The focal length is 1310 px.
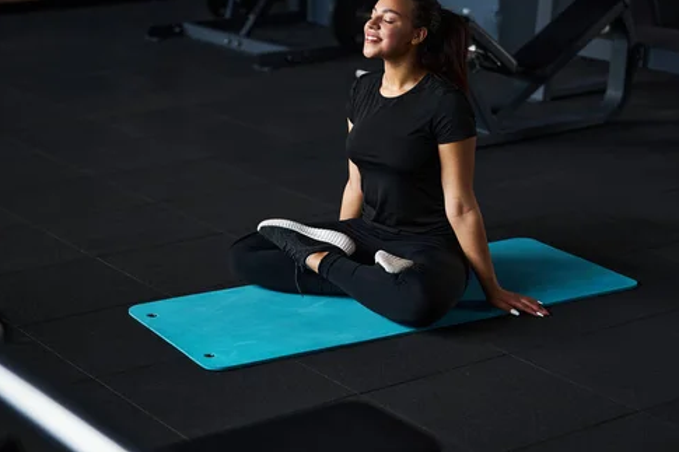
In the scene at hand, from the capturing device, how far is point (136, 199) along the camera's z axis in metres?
4.03

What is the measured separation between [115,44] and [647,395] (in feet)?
14.3

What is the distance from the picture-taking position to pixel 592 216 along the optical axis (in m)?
3.89

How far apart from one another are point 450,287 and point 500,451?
0.59 metres

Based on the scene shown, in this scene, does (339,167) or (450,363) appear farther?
(339,167)

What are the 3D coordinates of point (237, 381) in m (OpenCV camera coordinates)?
(-0.21, 0.33, 2.75)

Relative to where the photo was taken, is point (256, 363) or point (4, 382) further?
point (256, 363)

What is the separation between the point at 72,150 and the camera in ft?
15.1

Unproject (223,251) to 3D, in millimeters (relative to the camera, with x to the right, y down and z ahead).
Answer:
(-315, 68, 3557)

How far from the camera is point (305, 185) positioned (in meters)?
4.17

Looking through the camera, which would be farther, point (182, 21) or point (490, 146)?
point (182, 21)

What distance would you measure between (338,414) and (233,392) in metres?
0.95

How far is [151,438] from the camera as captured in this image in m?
2.50

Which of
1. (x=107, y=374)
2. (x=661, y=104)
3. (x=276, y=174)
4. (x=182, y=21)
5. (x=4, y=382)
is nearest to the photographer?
(x=4, y=382)

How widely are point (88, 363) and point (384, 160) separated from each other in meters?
0.82

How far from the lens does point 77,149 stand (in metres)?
4.62

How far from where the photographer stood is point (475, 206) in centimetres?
302

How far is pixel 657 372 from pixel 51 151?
2.51 m

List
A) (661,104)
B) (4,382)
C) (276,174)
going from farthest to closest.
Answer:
(661,104), (276,174), (4,382)

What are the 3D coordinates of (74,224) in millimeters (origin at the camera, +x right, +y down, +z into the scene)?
(-761, -4, 3775)

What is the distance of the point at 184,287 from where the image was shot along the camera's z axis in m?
3.30

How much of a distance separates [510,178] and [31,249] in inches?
62.5

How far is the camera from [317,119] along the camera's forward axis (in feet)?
16.6
